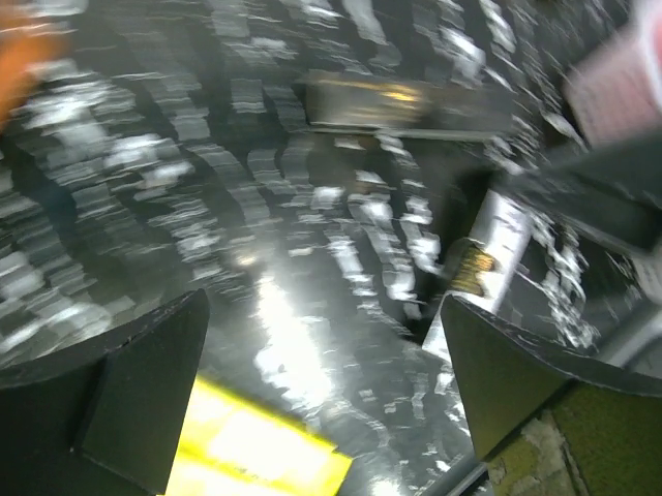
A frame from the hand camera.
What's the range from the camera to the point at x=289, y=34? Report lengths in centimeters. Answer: 33.3
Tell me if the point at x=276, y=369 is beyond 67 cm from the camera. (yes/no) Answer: No.
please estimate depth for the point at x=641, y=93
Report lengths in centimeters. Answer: 35.7
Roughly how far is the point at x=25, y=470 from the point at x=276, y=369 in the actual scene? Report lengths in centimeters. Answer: 27.6
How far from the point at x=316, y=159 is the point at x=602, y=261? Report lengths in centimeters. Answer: 35.9
